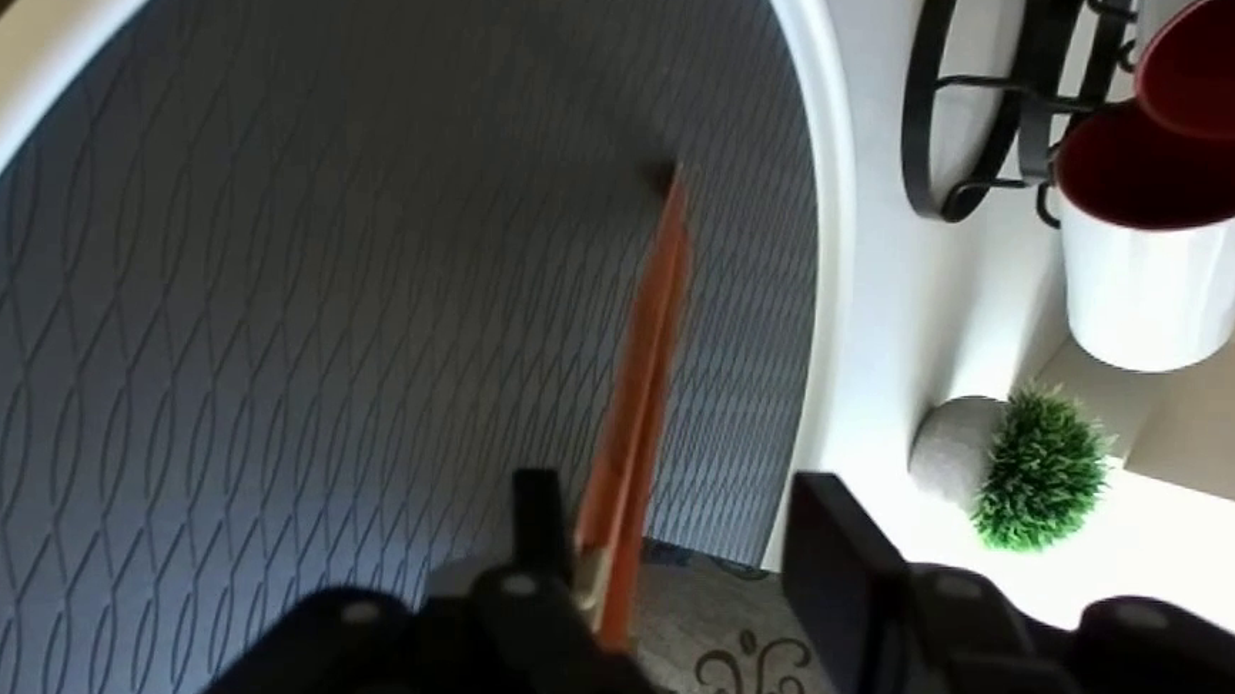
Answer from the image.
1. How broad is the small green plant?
79 millimeters
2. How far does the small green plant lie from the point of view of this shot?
701 millimeters
